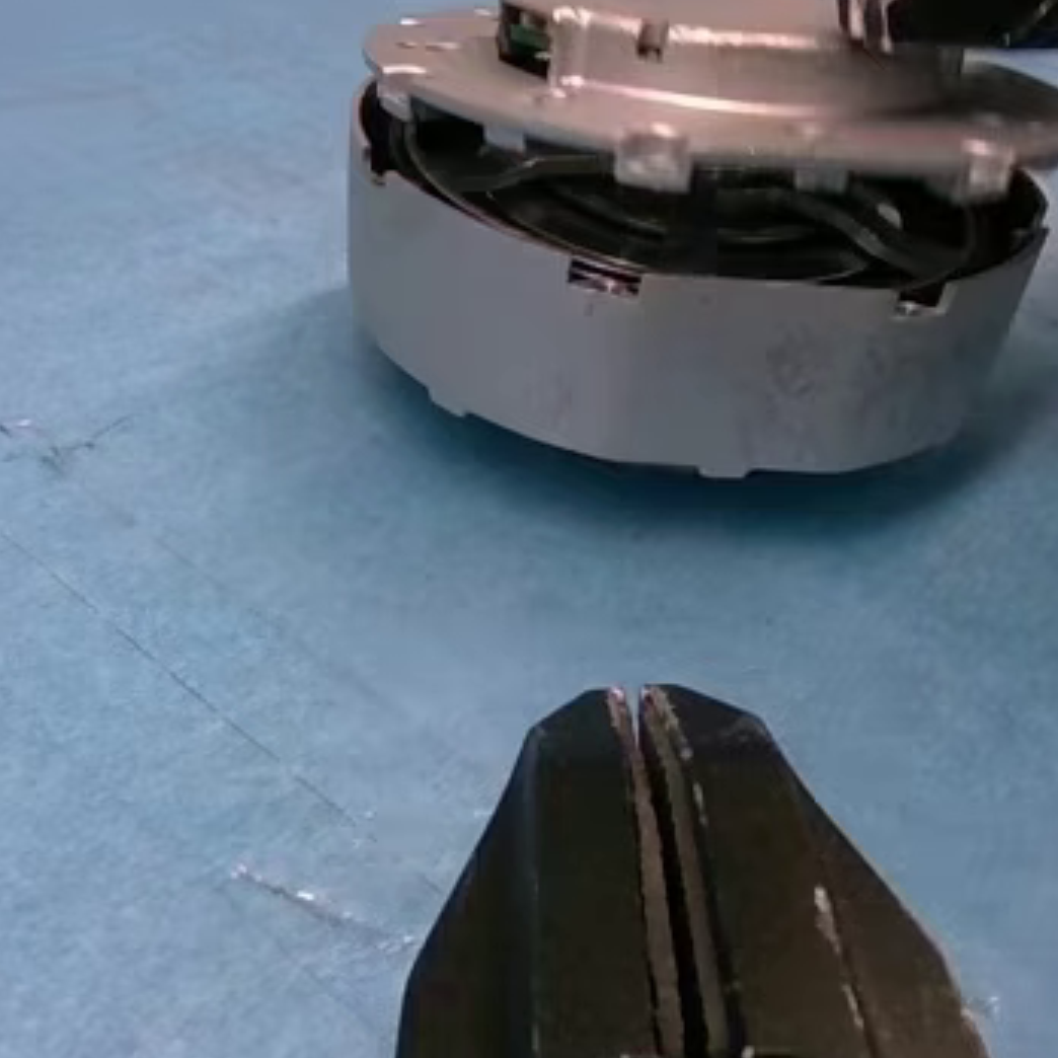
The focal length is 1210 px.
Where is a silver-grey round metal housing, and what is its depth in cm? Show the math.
Pixel: (655, 211)
Edge pixels: (350, 167), (1029, 274)
Size in pixels = √((1029 - 350)² + (274 - 167)²) = 687 px
Physical size ≈ 8.4 cm
Depth = focal length × physical size / size in pixels = 1210 × 8.4 / 687 = 14.8 cm
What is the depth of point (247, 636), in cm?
12.4
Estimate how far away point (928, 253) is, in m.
0.14
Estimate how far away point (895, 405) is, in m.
0.14
